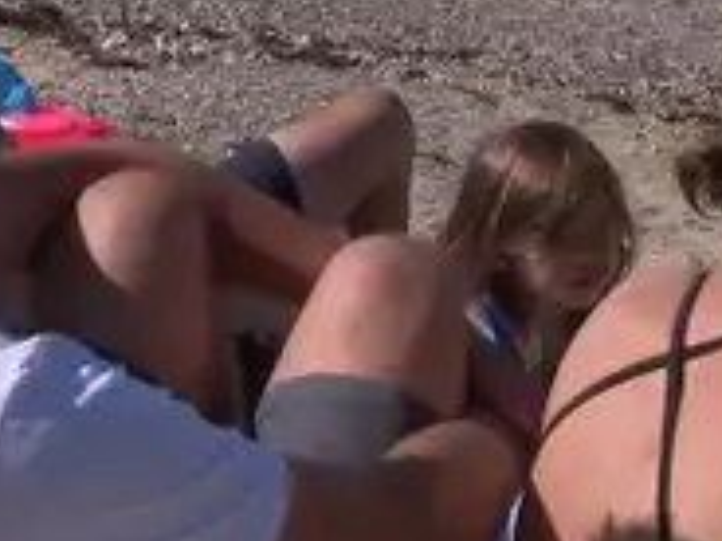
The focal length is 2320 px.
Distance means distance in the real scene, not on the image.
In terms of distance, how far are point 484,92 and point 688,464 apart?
23.2ft

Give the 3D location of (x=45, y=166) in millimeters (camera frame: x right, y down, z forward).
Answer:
(-378, -126, 2817)

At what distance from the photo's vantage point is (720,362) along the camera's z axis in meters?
2.10

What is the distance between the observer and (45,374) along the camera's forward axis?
1686 millimetres

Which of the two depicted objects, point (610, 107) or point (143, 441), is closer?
point (143, 441)

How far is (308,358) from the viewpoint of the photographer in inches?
88.7

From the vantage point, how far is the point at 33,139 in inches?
177

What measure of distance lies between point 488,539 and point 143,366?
2.39ft

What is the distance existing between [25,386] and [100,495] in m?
0.09

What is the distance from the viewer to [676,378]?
2115mm

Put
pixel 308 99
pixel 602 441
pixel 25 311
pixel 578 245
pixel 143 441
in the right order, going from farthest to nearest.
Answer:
pixel 308 99 → pixel 578 245 → pixel 25 311 → pixel 602 441 → pixel 143 441

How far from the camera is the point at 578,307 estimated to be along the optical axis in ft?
12.8

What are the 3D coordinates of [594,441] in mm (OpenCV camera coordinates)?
(219, 160, 2182)

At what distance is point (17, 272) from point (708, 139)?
80cm

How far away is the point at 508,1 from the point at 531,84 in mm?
3688

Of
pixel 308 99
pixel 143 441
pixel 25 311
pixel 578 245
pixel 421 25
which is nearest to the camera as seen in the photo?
pixel 143 441

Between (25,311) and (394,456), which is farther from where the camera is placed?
(25,311)

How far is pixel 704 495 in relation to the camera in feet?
6.72

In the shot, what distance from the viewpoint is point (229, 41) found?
10.1 m

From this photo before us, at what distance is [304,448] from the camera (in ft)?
6.89

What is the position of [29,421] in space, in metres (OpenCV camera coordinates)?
(-0.23, 0.10, 1.65)

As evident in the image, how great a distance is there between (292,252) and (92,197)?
0.26 meters

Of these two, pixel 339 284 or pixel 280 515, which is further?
pixel 339 284
